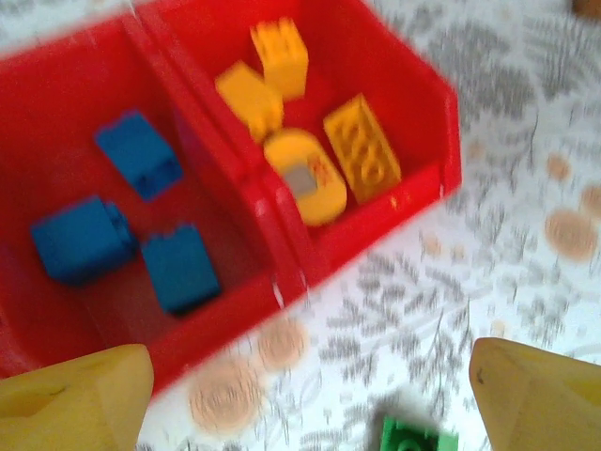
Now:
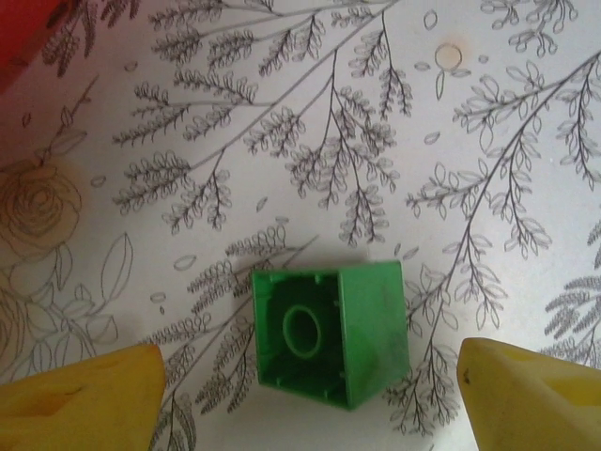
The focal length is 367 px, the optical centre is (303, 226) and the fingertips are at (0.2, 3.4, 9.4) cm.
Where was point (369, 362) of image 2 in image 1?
out of view
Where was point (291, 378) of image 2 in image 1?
out of view
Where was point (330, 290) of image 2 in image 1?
[428, 442]
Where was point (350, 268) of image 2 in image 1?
[442, 436]
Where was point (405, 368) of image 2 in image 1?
out of view
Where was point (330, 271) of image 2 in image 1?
[434, 434]
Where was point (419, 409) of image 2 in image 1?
out of view
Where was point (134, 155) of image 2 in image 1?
[335, 334]
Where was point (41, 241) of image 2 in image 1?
[278, 364]
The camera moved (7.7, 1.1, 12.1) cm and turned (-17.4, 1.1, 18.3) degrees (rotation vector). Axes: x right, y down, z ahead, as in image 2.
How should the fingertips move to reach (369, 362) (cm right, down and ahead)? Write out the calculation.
Same point in image 1: out of view, so can't triangulate
Depth by eye ~ 8.7 cm
Right of the camera = (x - centre x) * depth / focal length = (369 - 303) * 8.7 / 367 = 1.6 cm
Down from the camera = (y - centre y) * depth / focal length = (362 - 226) * 8.7 / 367 = 3.2 cm
Offset = (right, down, depth) - fingertips = (1.6, 3.2, 8.7) - (0.2, 3.4, 9.4) = (1.4, -0.2, -0.7) cm
Between the fingers? yes
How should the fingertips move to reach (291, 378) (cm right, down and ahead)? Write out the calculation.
Same point in image 1: out of view, so can't triangulate
Depth by eye ~ 9.4 cm
Right of the camera = (x - centre x) * depth / focal length = (291 - 303) * 9.4 / 367 = -0.3 cm
Down from the camera = (y - centre y) * depth / focal length = (378 - 226) * 9.4 / 367 = 3.9 cm
Offset = (right, down, depth) - fingertips = (-0.3, 3.9, 9.4) - (0.2, 3.4, 9.4) = (-0.5, 0.5, 0.0) cm
Between the fingers? yes
